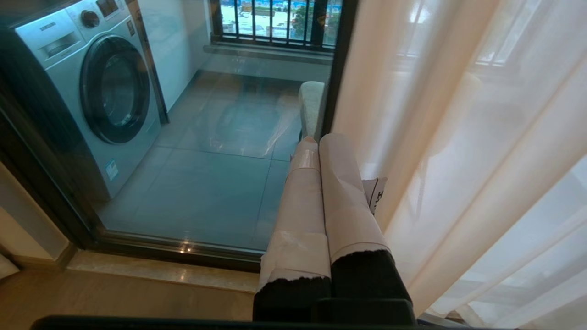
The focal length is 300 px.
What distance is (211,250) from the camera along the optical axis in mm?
1220

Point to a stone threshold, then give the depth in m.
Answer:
[152,271], 1.217 m

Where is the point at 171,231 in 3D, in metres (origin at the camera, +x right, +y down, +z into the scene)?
(-0.489, 0.254, 1.158)

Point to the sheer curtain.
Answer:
[482, 161]

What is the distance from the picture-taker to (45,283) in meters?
1.16

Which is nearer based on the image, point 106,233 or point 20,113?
point 20,113

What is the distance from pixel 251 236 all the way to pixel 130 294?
53.2 centimetres

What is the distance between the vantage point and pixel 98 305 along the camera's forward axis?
111.9 centimetres

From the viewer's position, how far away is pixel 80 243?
116.5cm

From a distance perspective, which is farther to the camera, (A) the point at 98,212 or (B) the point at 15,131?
(A) the point at 98,212

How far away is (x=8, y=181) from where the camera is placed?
89.3cm

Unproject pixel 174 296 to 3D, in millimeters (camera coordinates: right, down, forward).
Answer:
(-479, 511, 1152)

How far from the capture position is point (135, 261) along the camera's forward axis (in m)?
1.24

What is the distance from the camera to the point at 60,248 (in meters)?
1.13

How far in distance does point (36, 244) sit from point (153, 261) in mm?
401

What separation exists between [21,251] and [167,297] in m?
0.54

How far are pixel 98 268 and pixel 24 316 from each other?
267mm

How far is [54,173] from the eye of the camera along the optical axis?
92.0 centimetres
